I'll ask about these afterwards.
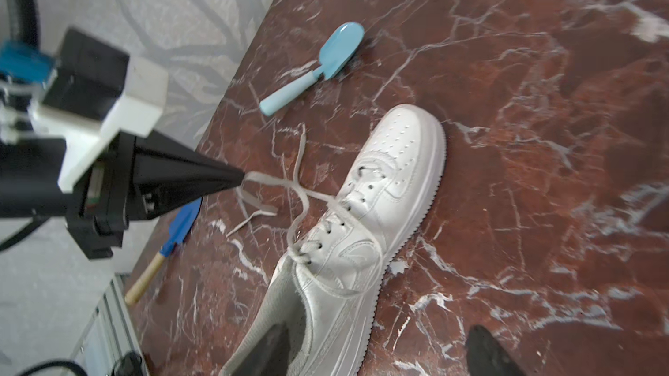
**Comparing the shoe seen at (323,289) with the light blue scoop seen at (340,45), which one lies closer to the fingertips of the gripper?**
The shoe.

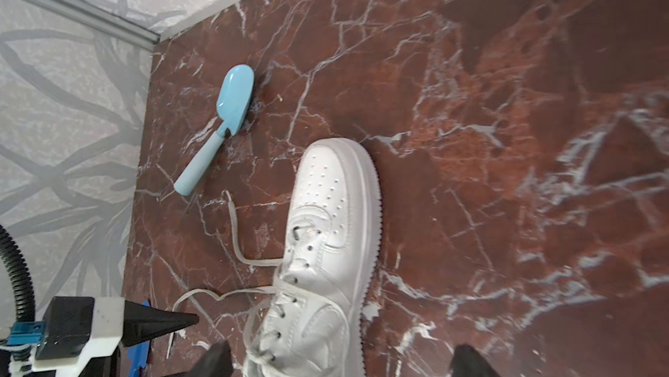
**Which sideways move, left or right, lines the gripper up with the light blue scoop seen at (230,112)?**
Left.

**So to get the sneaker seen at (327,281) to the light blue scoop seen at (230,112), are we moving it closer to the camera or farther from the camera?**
Farther.

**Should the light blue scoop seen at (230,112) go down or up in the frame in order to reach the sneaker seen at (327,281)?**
Down.

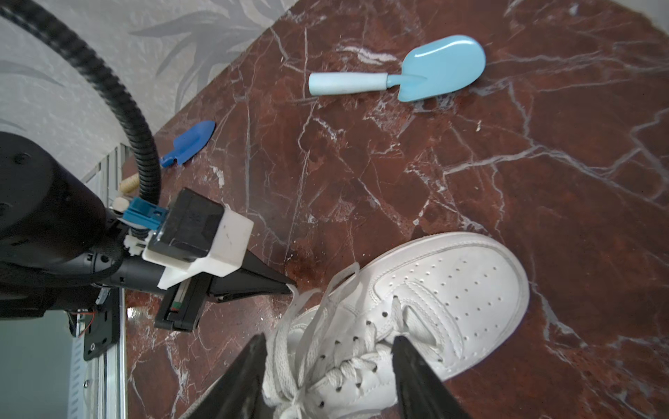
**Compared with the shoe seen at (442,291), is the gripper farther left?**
Yes.

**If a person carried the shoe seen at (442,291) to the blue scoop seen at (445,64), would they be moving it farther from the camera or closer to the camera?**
Farther.

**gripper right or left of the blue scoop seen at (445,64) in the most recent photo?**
Left.

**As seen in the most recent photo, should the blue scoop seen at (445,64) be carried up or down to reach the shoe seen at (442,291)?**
Down.

